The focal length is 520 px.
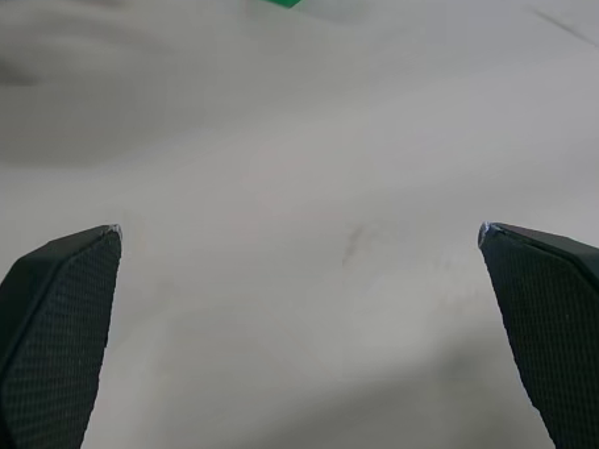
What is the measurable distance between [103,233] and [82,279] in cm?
1.3

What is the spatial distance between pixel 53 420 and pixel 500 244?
0.079 meters

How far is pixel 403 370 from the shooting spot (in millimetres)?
144

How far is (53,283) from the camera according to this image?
69mm

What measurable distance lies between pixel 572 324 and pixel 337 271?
0.098 meters

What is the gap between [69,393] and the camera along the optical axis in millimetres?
72

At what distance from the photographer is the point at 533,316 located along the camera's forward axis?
3.47 inches

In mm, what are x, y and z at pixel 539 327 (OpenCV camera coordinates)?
(37, 16, 87)

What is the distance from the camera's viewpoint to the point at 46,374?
6.5cm

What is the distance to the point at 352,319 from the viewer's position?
160 mm

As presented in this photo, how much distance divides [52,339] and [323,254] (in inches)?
4.65

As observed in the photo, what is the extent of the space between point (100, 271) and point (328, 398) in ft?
0.246

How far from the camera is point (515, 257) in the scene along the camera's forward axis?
0.310ft

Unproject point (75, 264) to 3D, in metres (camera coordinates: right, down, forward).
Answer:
(-0.033, 0.006, 0.076)

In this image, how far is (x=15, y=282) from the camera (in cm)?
6.9

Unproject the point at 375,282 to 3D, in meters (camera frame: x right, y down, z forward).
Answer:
(0.024, 0.018, 0.171)

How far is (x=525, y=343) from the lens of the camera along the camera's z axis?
90mm
